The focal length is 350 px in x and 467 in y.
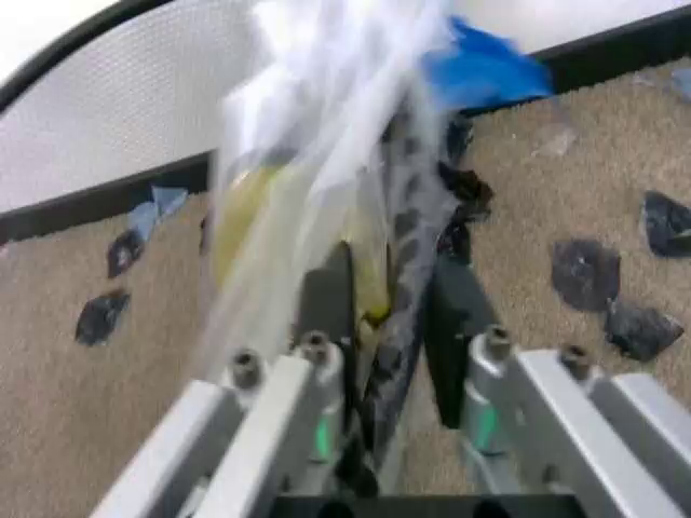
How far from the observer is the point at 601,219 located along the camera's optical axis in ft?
1.187

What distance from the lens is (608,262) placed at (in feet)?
1.125

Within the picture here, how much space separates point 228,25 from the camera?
1.260 feet

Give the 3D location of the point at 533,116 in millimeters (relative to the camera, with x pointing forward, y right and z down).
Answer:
(432, 238, -137)

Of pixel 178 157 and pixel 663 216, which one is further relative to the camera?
pixel 178 157

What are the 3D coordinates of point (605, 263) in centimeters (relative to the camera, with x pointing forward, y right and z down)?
(34.3, 26.0, 0.0)

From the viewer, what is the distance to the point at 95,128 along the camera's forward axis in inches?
18.72

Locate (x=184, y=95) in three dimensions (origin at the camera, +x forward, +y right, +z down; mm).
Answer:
(442, -202, -160)

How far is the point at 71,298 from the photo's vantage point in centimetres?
51.5

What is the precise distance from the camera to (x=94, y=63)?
412mm

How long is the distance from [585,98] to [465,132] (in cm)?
14.4

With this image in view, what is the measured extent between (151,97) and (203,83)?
74mm

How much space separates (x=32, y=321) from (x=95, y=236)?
4.89 inches

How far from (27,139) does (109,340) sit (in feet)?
0.815

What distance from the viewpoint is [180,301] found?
46.1 cm

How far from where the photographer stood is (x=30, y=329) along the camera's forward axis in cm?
51.2

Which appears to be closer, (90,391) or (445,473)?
(445,473)

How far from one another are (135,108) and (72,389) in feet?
0.940

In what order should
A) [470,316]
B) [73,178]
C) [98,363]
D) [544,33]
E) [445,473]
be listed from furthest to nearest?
[73,178] → [98,363] → [544,33] → [445,473] → [470,316]

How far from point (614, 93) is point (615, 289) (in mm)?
202

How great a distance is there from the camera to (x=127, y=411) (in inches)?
16.43

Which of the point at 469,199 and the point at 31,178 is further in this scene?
the point at 31,178

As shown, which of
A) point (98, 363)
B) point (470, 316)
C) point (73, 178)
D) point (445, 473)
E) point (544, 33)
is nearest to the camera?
point (470, 316)
